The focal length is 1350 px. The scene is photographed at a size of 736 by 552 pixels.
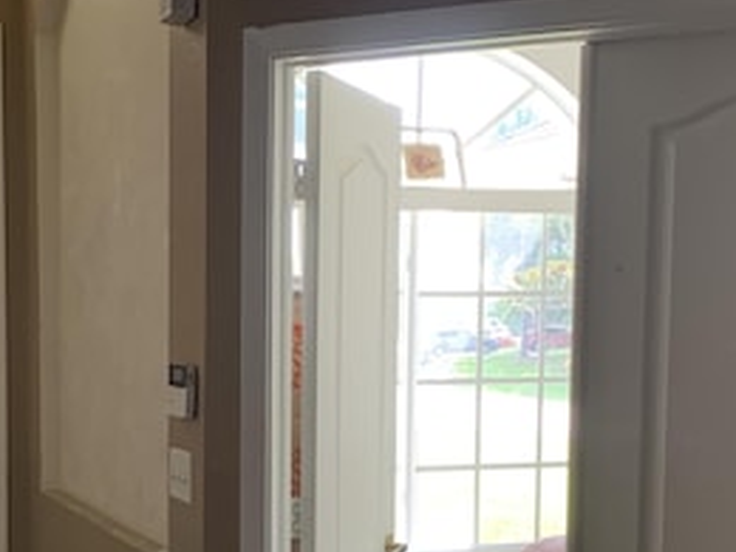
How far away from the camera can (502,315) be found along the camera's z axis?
5.38 m

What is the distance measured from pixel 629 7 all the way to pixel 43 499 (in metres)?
2.57

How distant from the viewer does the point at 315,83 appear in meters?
2.84

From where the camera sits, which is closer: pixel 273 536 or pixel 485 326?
pixel 273 536

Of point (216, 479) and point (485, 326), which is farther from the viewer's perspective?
point (485, 326)

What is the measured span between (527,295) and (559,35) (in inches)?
116

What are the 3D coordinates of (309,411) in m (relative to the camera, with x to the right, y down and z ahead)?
(-0.12, 0.29, 2.82)

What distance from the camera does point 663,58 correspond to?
250 cm

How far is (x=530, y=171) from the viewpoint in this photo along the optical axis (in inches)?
215

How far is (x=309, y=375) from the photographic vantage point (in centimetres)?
282

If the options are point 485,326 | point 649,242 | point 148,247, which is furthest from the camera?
point 485,326

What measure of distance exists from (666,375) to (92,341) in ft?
6.11

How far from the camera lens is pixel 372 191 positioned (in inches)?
124

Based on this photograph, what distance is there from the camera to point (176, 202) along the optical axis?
2.94m

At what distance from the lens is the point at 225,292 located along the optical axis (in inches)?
107

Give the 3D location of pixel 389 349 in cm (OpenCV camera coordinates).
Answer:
(5, 18, 324)

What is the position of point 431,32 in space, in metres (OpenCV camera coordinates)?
(0.11, -0.44, 2.58)

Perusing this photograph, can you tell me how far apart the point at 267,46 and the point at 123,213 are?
96 centimetres

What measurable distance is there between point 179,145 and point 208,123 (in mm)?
188

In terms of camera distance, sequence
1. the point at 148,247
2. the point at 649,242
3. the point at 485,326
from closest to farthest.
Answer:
the point at 649,242
the point at 148,247
the point at 485,326

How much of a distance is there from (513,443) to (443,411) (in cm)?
33

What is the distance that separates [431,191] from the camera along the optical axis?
17.3 feet

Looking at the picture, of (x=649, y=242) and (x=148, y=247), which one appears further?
(x=148, y=247)
